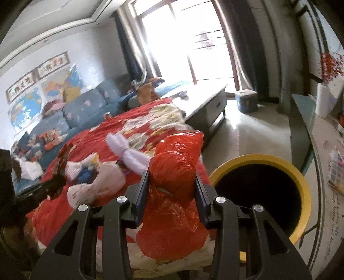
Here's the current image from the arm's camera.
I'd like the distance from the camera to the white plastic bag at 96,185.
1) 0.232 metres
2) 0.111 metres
1

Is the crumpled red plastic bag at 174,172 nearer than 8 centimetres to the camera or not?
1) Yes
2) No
2

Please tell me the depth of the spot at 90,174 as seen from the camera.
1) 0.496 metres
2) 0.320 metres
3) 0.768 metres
2

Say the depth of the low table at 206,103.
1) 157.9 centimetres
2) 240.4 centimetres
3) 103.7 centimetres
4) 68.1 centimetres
3

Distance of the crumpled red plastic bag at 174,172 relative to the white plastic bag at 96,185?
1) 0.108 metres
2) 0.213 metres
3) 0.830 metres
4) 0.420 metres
2

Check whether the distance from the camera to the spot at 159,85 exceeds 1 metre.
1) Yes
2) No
1

